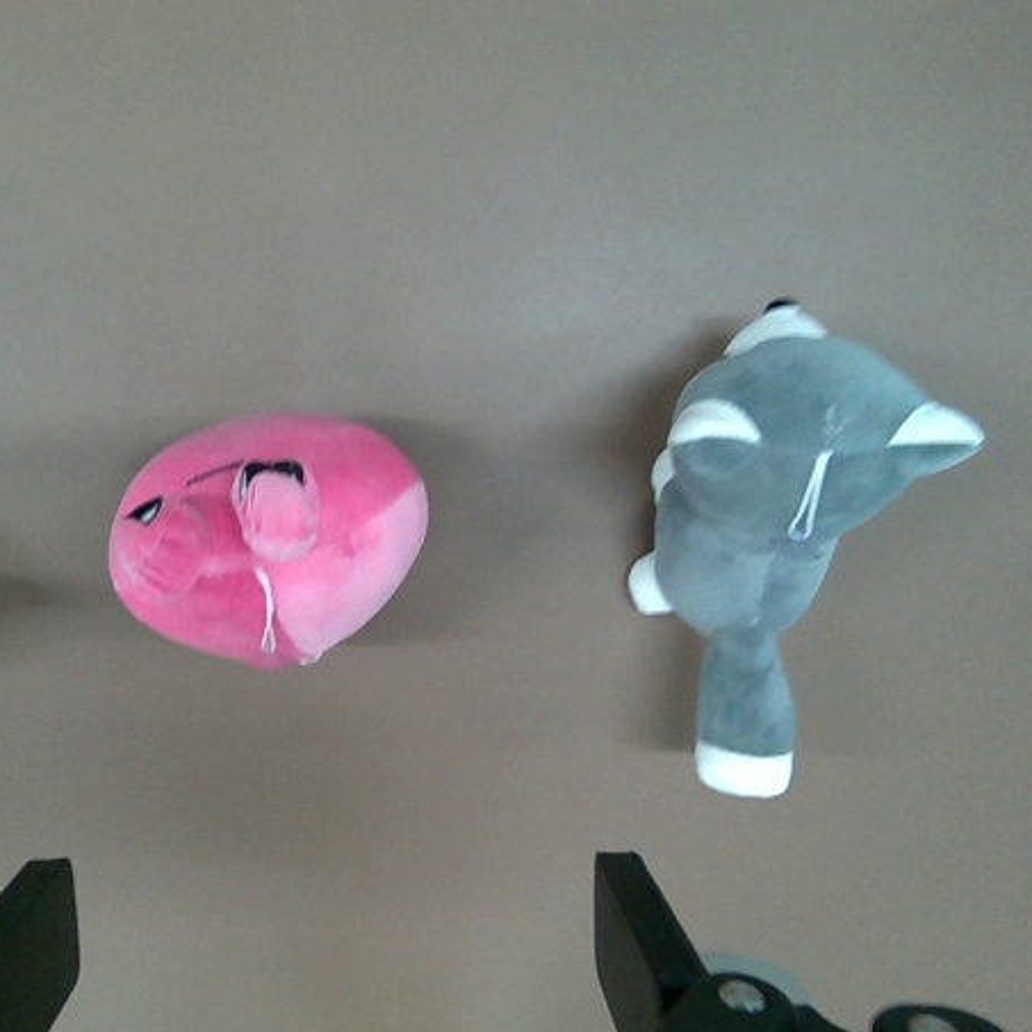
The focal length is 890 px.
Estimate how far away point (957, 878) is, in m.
0.61
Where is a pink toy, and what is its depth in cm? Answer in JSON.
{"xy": [265, 534], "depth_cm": 40.6}
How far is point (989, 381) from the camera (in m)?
0.54
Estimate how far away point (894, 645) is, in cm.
58.1
